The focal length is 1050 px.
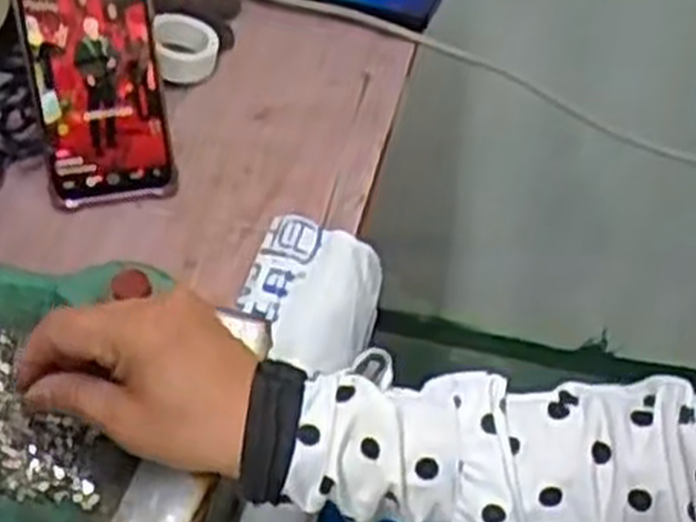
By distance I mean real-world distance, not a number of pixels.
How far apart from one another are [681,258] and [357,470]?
101.3 cm

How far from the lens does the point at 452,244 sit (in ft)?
4.43

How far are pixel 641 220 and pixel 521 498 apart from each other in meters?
0.92

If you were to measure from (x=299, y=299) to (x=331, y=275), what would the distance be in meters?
0.03

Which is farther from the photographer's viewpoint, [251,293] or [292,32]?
[292,32]

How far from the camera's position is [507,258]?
1.37 meters

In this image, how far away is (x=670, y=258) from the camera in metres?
1.34

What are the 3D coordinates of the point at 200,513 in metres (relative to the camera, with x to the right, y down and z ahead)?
(-0.062, 0.107, 0.436)

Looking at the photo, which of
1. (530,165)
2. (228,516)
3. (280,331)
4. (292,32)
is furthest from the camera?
(530,165)

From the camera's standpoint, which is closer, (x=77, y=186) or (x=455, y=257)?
(x=77, y=186)

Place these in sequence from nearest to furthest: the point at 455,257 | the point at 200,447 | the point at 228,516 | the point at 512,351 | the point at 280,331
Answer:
the point at 200,447 → the point at 228,516 → the point at 280,331 → the point at 455,257 → the point at 512,351

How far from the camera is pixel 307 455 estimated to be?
0.42 m

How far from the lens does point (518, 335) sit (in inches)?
59.80

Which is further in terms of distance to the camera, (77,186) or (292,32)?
(292,32)

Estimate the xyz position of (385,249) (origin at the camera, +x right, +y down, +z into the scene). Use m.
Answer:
(0.047, -0.014, 1.357)

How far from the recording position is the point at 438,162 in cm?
120.6

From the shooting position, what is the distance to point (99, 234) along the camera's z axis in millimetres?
638

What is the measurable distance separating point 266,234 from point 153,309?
8.45 inches

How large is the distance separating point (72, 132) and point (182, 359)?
0.27 metres

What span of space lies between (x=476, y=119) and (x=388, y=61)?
1.258 feet

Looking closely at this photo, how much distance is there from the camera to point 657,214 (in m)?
1.28

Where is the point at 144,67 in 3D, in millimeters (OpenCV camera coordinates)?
(-122, -116, 624)

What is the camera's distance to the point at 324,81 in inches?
29.00
